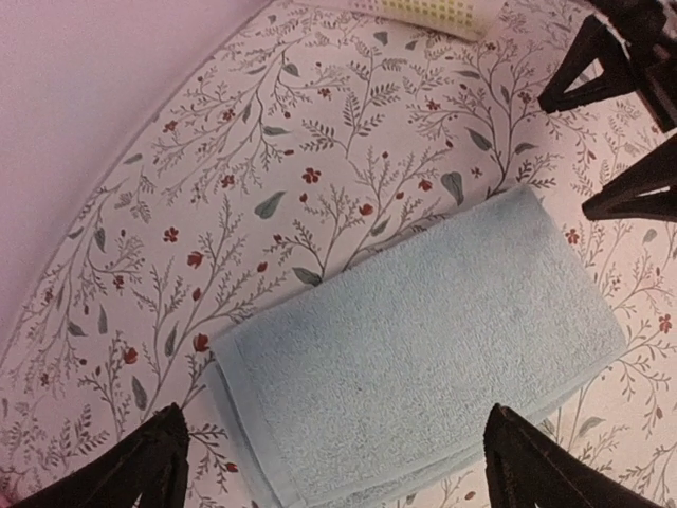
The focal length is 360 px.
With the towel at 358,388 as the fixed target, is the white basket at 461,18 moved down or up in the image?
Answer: down
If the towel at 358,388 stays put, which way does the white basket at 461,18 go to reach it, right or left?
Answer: left
